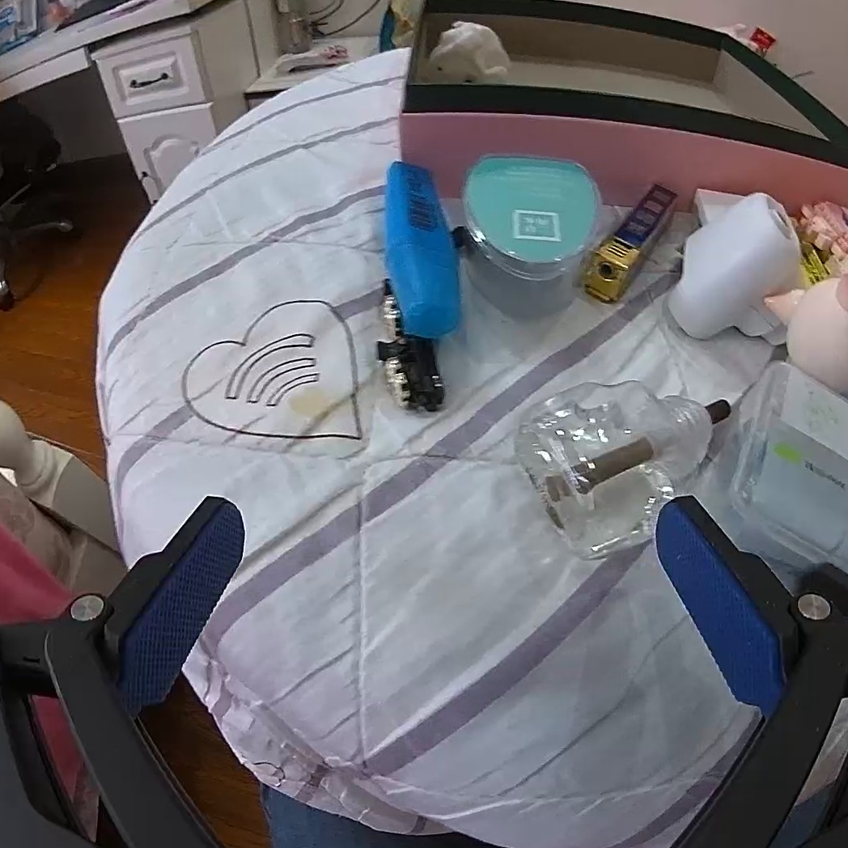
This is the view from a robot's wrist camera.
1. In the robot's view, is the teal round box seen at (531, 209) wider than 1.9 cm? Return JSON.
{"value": true}
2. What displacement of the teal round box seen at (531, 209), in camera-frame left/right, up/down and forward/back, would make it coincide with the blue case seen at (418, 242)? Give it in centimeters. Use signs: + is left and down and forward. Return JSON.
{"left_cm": 4.0, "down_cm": 1.4, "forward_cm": -0.6}
